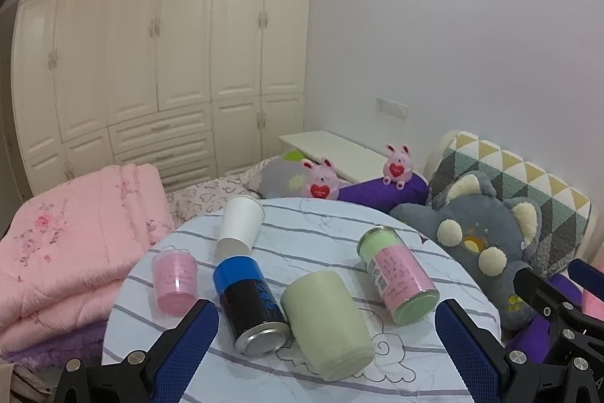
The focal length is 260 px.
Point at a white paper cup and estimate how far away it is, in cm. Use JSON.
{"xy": [244, 213], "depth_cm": 39.4}
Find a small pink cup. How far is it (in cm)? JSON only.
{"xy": [173, 267], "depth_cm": 28.8}
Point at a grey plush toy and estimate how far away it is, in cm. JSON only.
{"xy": [492, 236], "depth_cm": 71.4}
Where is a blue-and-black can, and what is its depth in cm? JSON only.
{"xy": [261, 329], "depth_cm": 24.1}
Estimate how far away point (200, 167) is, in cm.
182.8
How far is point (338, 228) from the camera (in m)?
0.477
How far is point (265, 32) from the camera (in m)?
1.543
